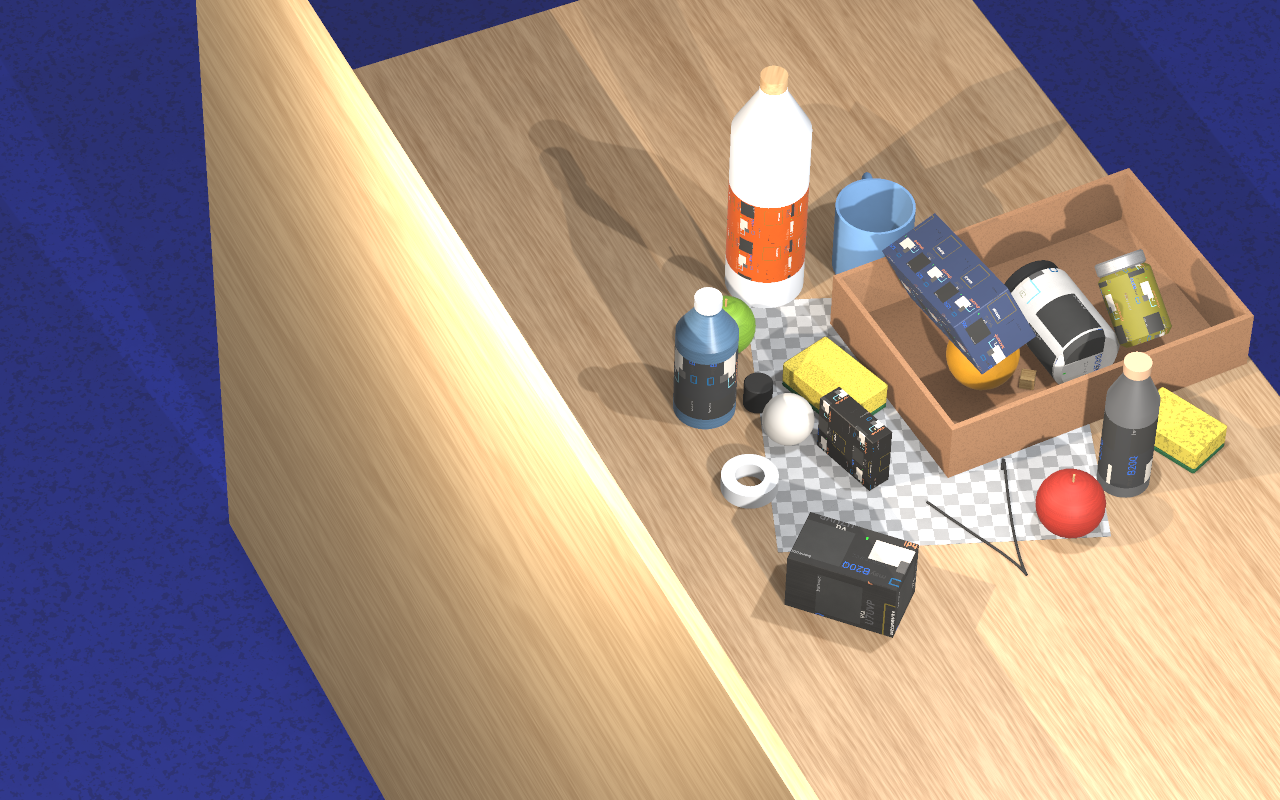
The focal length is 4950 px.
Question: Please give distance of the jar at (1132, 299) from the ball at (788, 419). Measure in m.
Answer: 0.4 metres.

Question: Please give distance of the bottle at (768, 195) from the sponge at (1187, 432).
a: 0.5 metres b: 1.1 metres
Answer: a

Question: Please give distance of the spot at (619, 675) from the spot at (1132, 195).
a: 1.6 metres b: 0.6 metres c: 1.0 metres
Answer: c

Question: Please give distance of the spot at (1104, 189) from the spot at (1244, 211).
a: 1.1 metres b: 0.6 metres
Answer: a

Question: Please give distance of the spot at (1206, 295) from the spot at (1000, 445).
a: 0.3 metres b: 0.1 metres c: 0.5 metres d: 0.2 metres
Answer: a

